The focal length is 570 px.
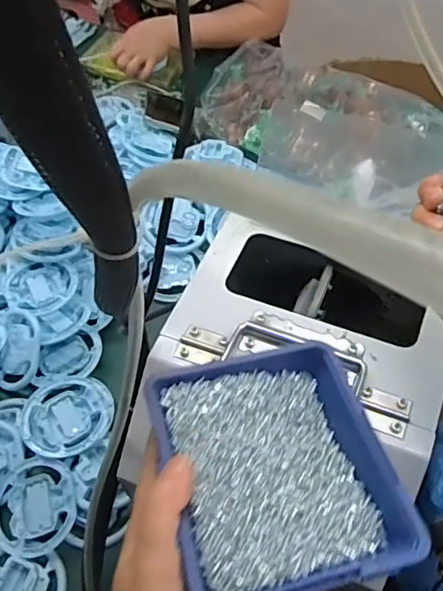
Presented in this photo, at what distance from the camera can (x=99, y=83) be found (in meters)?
1.154

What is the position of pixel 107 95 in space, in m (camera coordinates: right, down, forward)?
(-0.220, -0.384, 1.098)

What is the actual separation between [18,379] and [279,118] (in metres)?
0.563

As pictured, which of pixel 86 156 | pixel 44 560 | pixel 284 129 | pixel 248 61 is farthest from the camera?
pixel 248 61

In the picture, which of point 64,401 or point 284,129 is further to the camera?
point 284,129

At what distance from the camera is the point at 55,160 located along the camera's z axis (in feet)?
0.405

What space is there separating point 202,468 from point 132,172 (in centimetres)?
66.5

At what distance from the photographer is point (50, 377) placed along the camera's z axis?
73.4 cm

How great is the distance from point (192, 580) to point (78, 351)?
52.9cm

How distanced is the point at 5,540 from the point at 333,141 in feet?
2.402

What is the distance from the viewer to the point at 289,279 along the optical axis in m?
0.539

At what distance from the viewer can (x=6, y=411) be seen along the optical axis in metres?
0.720

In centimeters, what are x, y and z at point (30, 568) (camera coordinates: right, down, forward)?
(-20.7, 29.5, 60.3)

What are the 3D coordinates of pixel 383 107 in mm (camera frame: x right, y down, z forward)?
(279, -323, 987)

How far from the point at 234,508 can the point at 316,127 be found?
75.3 cm

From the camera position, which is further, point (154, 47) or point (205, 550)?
point (154, 47)

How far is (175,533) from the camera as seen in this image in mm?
271

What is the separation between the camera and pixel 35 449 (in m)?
0.676

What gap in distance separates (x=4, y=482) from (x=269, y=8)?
99.5 cm

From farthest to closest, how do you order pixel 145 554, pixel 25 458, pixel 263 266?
pixel 25 458
pixel 263 266
pixel 145 554

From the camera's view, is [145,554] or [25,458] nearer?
[145,554]

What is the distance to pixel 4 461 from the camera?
66.2cm

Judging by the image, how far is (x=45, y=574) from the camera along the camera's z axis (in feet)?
1.972
